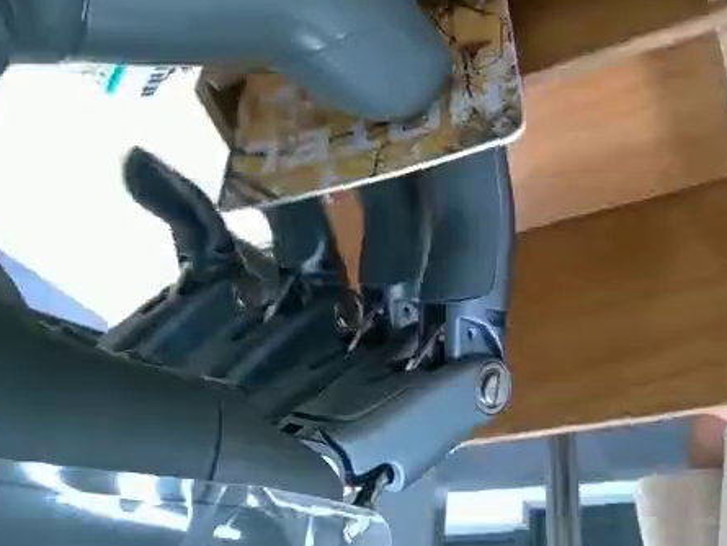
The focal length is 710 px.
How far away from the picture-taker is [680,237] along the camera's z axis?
0.587 feet

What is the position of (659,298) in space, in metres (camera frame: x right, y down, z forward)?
(0.075, 0.007, 0.174)

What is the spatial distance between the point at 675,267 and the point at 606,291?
19 millimetres

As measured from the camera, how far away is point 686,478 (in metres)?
0.737

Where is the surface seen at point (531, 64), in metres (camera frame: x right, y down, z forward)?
(0.033, -0.041, 0.133)

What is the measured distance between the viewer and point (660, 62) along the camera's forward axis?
16.1 cm

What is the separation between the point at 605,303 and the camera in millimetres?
182

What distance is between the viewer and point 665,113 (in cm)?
17.0

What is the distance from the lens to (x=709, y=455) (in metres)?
0.769

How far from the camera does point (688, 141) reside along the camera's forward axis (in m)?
0.175

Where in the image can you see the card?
(482, 80)

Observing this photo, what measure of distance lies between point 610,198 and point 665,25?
0.260ft

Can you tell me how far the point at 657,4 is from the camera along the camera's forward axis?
0.124 meters
